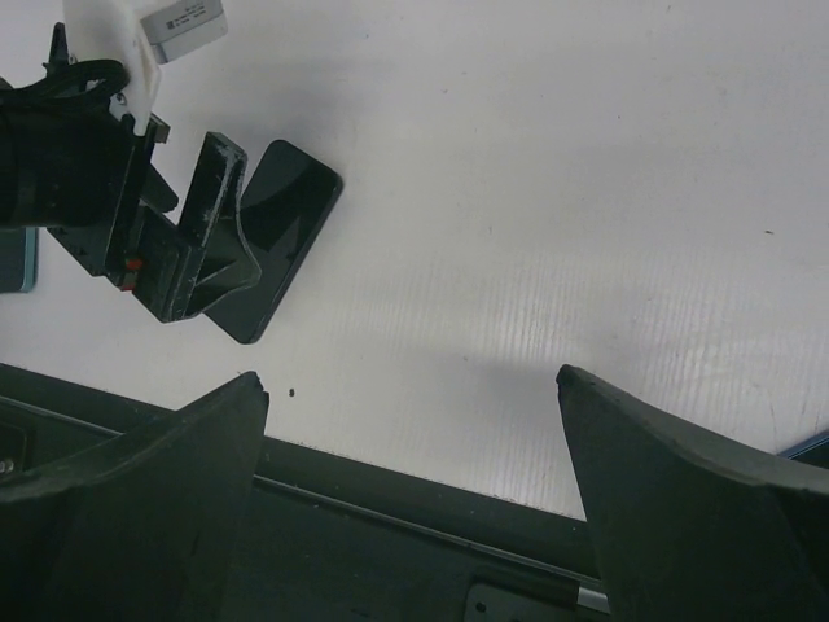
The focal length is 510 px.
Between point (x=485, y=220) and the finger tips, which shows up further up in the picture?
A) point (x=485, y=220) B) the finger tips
A) point (x=485, y=220)
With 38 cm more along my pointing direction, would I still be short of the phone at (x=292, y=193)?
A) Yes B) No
B) No
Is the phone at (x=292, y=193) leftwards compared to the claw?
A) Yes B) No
A) Yes
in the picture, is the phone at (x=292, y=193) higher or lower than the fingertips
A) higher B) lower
A) higher
